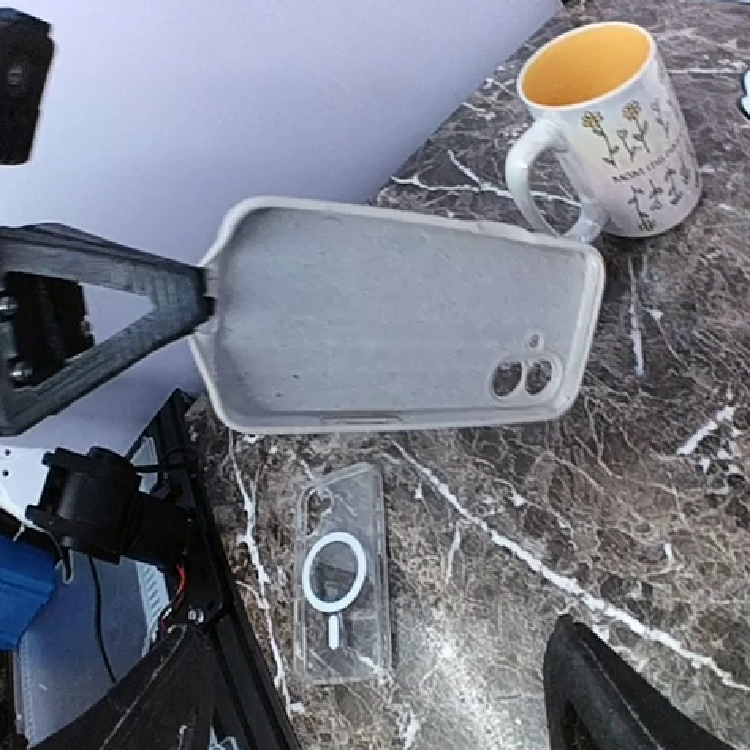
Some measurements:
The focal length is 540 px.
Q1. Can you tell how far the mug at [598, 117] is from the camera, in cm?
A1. about 24.5 cm

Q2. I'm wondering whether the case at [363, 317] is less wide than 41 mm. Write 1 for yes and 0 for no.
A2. 0

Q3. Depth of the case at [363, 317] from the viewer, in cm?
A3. about 17.5 cm

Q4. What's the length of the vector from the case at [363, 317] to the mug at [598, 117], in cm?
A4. about 18.2 cm

